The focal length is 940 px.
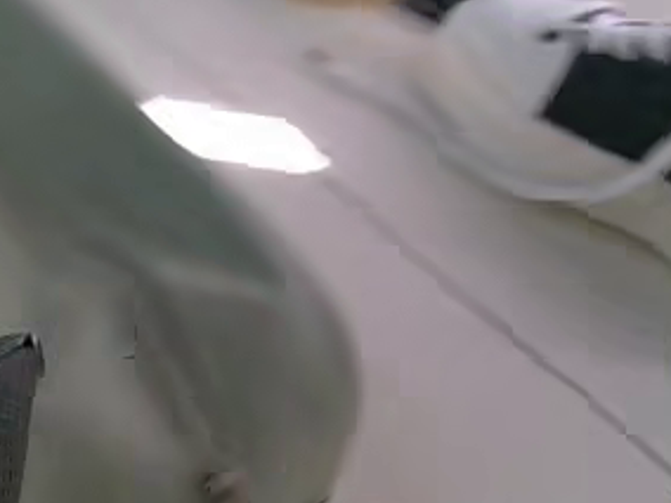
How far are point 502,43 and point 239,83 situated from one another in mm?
134

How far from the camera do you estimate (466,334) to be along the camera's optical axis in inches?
15.16

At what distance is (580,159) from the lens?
43.6 centimetres

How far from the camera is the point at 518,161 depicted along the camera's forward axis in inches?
18.03

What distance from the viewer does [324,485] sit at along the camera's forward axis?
0.190 m

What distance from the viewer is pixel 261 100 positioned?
1.595 ft

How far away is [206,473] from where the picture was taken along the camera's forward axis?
0.171 meters

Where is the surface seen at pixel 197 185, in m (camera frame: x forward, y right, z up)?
(0.205, -0.030, 0.014)

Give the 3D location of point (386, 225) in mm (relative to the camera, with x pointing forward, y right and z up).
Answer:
(429, 23, 11)

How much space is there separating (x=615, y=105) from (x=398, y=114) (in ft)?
0.378

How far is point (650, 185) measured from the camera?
0.429 meters

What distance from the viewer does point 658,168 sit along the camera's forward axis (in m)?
0.418

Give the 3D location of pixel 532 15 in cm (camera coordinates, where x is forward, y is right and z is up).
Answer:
(47.9, 9.7, 11.6)

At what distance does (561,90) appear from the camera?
1.450 ft
